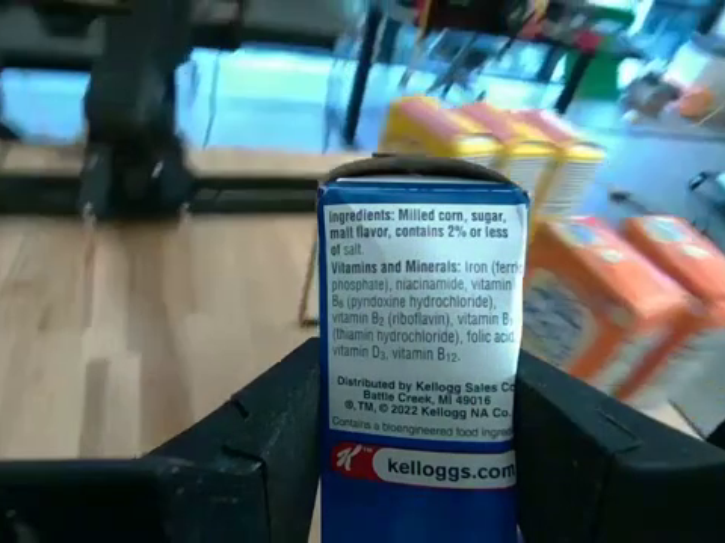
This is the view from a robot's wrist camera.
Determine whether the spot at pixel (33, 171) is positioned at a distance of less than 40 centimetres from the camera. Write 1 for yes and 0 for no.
0
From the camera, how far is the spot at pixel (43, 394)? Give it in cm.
around 41 centimetres
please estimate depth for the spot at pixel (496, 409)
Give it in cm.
around 9 centimetres
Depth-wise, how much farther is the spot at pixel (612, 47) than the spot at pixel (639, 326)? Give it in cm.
around 251 centimetres
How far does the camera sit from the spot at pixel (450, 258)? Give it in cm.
around 9 centimetres
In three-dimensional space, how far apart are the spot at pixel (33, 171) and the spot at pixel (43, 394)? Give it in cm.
around 33 centimetres
